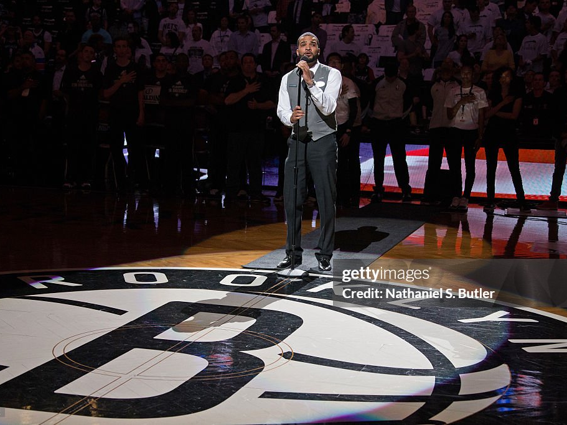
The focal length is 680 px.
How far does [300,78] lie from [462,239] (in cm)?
287

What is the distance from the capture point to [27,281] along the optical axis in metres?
4.32

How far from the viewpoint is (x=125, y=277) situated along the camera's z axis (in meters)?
4.55

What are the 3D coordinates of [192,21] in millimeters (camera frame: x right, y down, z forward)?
(-1488, -3128, 11068)

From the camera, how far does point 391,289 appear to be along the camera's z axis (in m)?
4.50

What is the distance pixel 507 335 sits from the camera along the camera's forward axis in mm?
3546

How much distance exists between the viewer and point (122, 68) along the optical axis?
9062 millimetres

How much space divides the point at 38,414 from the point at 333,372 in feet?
3.95

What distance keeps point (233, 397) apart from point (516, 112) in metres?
7.09

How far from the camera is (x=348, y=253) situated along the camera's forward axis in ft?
18.3

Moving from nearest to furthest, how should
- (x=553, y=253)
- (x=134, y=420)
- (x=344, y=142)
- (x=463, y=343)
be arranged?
(x=134, y=420), (x=463, y=343), (x=553, y=253), (x=344, y=142)

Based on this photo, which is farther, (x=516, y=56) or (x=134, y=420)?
(x=516, y=56)

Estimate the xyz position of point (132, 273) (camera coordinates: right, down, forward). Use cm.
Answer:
(-104, 42, 467)

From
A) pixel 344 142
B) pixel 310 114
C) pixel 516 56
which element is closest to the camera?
pixel 310 114

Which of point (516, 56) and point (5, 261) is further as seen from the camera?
point (516, 56)

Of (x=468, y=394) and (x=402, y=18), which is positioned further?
(x=402, y=18)

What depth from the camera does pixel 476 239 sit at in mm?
6619

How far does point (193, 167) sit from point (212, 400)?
23.5 ft

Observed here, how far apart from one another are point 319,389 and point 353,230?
13.5ft

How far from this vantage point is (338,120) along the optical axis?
8.08 meters

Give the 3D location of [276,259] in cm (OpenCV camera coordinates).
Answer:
(-5, 37, 533)

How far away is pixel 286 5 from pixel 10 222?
5.94 meters

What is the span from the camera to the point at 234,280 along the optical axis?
4580mm
